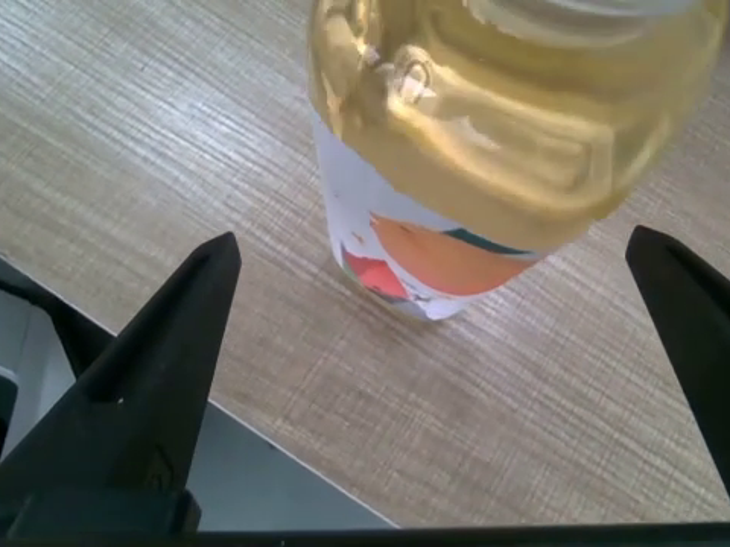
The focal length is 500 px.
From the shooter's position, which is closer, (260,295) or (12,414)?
(260,295)

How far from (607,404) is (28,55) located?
0.991 ft

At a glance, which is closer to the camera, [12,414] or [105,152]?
[105,152]

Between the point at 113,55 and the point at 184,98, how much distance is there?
3.9 centimetres

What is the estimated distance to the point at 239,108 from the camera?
23.1 cm

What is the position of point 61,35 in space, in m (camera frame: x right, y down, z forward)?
(-0.139, -0.110, 0.234)

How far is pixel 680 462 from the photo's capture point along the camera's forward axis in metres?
0.207

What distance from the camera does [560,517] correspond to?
20.0cm

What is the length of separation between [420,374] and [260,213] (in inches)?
3.88

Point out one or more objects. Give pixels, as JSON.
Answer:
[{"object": "bottle", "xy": [502, 152]}]

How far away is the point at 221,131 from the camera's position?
228 mm

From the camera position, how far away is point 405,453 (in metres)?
0.202

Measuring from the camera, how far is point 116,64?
0.232 meters

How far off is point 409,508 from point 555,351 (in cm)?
9.0

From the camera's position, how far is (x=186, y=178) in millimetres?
223

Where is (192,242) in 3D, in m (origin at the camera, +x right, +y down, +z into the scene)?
(-0.074, -0.013, 0.217)

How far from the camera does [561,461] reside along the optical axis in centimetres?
20.5
